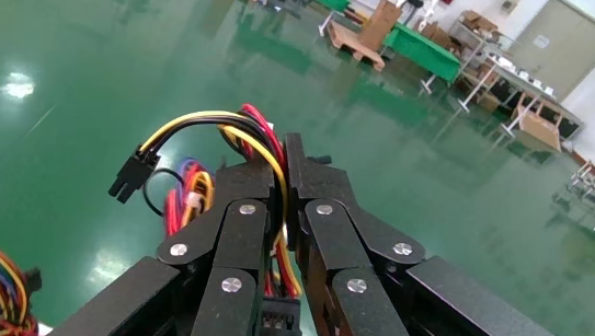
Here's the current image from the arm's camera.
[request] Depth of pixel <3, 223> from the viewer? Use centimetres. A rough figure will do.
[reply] approximately 164 centimetres
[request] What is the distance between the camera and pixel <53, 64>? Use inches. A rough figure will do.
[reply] approximately 102 inches
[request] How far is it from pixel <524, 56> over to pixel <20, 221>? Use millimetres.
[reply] approximately 7933 millimetres
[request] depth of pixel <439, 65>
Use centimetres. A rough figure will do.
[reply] approximately 654 centimetres
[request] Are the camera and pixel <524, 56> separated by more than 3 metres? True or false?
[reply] true
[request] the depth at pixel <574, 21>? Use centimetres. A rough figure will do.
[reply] approximately 756 centimetres
